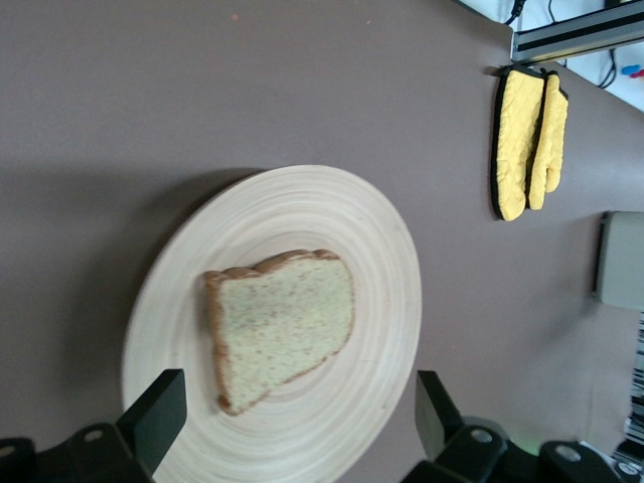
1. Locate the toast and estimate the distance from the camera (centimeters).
(283, 326), 33.3cm
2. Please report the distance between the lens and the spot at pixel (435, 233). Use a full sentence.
The distance between the camera and the spot at pixel (435, 233) comes out to 52.1cm.
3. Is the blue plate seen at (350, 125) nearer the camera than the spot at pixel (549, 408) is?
This image doesn't seem to have a blue plate in it.
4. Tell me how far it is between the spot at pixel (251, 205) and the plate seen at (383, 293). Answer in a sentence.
The direct distance between the spot at pixel (251, 205) and the plate seen at (383, 293) works out to 19.3cm.
